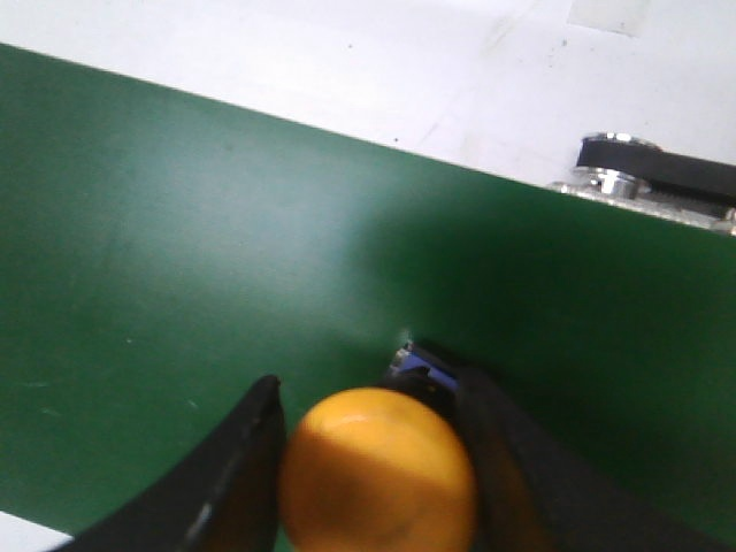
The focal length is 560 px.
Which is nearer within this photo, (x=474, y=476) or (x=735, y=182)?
(x=474, y=476)

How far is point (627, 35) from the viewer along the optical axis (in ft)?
0.773

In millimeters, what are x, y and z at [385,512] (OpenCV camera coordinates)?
(3, 40, 92)

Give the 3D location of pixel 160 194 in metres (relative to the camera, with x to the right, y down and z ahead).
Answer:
(-0.064, -0.021, 0.180)

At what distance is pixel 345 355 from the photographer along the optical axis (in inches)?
6.94

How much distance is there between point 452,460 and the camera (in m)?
0.097

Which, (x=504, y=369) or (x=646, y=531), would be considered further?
(x=504, y=369)

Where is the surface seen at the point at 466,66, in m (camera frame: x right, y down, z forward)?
(0.043, -0.083, 0.241)

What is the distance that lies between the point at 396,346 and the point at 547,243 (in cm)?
5.5

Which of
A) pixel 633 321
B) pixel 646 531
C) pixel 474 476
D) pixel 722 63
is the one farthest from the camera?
pixel 722 63

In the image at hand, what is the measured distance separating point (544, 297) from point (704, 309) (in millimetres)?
46

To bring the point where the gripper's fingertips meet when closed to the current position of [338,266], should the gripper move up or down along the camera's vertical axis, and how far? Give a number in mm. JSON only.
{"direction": "up", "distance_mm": 31}

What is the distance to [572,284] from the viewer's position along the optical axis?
17.0 cm

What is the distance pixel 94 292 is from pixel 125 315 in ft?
0.041

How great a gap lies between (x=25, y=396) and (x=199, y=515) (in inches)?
5.85

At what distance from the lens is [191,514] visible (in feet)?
0.226

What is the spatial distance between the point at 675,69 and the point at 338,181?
0.157m

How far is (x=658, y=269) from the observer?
0.549 feet

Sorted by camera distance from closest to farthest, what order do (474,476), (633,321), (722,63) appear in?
1. (474,476)
2. (633,321)
3. (722,63)

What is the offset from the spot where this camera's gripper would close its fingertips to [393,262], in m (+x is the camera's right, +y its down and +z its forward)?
(0.006, -0.032, 0.057)

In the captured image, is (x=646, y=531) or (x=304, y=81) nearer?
(x=646, y=531)

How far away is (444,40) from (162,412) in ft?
0.599

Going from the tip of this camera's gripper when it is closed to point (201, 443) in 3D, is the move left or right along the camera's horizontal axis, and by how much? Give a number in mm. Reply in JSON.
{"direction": "left", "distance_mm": 28}

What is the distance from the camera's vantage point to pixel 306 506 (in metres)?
0.094

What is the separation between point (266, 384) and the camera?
0.108 metres

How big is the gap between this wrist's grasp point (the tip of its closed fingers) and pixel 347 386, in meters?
0.061

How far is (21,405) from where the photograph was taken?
0.186m
